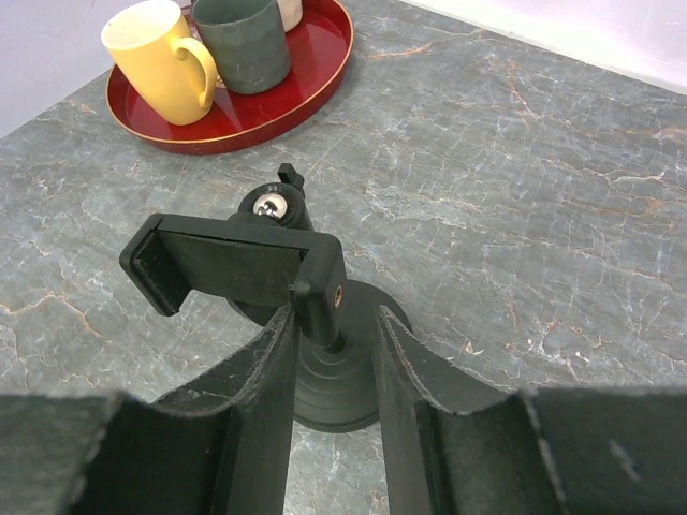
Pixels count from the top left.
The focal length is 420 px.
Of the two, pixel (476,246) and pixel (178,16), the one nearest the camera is pixel (476,246).
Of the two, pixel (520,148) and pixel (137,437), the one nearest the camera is pixel (137,437).
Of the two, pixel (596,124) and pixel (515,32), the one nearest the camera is pixel (596,124).
